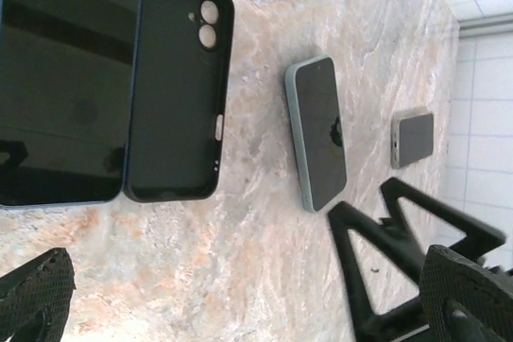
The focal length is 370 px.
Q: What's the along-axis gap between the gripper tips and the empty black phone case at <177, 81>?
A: 6.7 inches
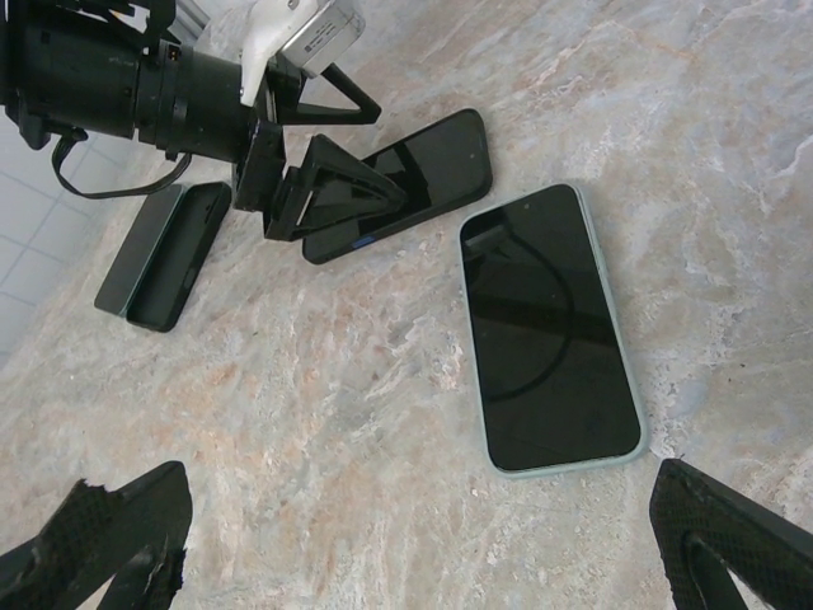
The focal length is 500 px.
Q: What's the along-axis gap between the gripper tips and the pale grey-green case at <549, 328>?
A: 5.7 inches
